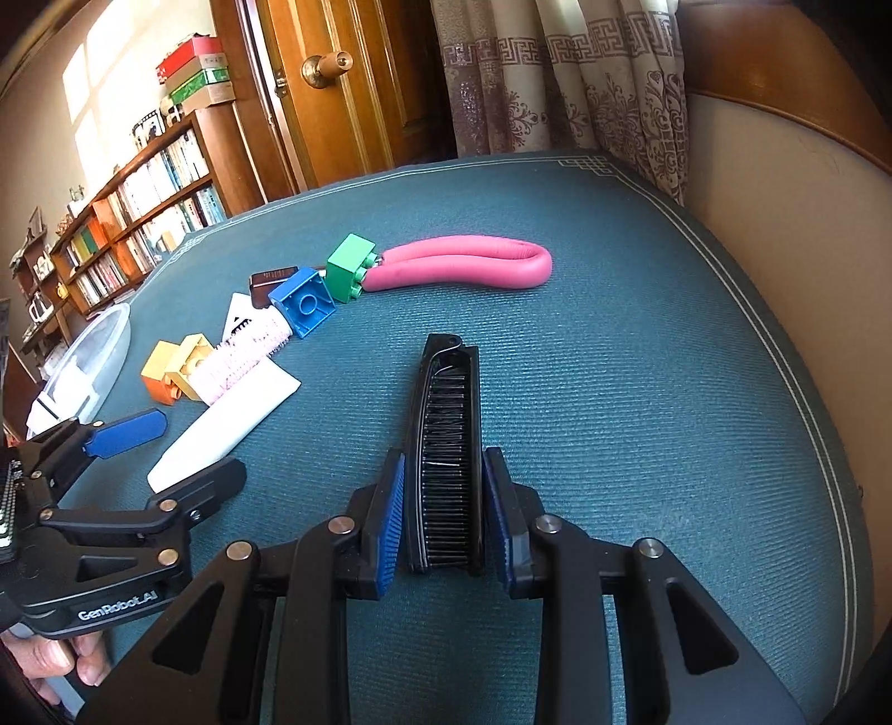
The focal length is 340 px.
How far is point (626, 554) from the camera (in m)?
0.068
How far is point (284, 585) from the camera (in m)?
0.063
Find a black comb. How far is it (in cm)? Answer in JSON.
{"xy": [446, 446], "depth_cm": 11.9}
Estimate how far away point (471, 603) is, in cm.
9.3
